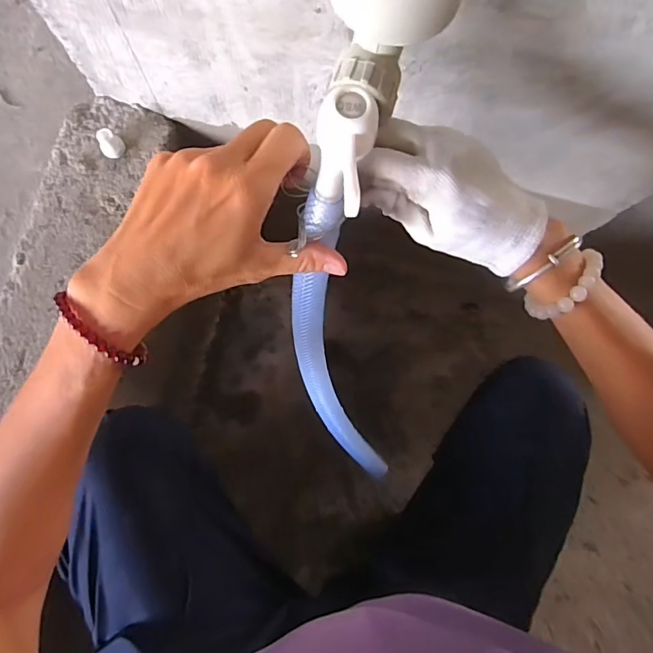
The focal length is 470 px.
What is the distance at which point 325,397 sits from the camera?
0.42 meters

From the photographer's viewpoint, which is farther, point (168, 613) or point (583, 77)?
point (168, 613)

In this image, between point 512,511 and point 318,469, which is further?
point 318,469

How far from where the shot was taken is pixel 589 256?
31.4 cm

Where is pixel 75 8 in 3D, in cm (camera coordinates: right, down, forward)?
(-21.0, -26.6, 39.1)

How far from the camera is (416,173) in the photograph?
0.876 feet

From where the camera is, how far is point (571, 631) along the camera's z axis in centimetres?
81.2

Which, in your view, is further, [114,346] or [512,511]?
[512,511]

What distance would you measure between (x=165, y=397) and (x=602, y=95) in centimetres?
60.2

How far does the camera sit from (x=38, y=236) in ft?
1.59

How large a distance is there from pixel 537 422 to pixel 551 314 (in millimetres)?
275

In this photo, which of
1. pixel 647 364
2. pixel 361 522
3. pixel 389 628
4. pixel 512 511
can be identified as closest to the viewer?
pixel 647 364

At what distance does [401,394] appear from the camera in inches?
32.27

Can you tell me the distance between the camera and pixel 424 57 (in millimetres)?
357

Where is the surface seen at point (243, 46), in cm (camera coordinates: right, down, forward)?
(-6.9, -23.3, 38.8)

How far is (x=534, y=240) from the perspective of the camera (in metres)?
0.29

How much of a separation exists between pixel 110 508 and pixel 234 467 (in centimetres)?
39.4

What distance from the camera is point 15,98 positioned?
851 mm

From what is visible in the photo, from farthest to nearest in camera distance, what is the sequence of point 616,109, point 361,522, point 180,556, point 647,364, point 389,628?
point 361,522 → point 180,556 → point 616,109 → point 389,628 → point 647,364

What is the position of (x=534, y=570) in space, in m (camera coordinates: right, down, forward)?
(0.228, 0.268, 0.511)

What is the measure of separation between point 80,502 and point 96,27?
0.41 m

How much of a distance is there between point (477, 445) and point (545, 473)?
7.8 cm

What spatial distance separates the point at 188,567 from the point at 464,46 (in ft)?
1.58
